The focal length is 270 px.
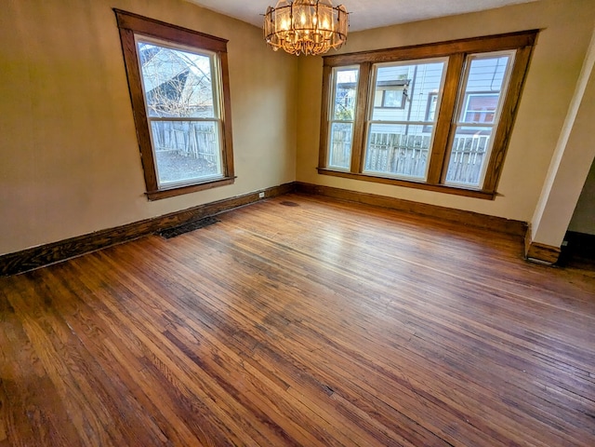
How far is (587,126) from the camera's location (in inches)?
101

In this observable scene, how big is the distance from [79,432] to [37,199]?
231 centimetres

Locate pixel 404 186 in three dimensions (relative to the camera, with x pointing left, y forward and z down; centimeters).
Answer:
(-176, 447, -60)

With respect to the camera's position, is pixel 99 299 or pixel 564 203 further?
pixel 564 203

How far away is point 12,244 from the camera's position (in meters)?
2.54

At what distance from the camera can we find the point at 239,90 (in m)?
4.14

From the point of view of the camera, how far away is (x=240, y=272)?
2697 mm

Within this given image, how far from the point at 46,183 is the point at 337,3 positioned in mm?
3668

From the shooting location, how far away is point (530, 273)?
9.16 ft

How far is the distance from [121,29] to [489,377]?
14.2 ft

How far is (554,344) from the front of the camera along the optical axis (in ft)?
6.24

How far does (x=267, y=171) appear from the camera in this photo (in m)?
5.00

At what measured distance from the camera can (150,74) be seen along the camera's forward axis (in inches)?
125

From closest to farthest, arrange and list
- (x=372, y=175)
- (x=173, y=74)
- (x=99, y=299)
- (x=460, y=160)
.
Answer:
(x=99, y=299)
(x=173, y=74)
(x=460, y=160)
(x=372, y=175)

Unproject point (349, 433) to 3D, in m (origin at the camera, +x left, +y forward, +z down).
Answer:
(-0.25, 1.33, 1.02)

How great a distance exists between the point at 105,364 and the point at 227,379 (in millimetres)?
767

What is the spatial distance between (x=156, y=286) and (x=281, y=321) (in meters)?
1.22

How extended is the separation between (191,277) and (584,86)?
4.16m

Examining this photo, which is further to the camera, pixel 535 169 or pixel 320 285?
pixel 535 169

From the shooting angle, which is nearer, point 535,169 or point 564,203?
point 564,203

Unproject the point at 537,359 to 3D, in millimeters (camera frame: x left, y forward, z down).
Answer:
(-1563, 1771, 886)

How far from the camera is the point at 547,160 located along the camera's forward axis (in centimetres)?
336

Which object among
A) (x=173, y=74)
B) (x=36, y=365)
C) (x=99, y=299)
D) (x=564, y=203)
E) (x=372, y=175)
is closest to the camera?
(x=36, y=365)
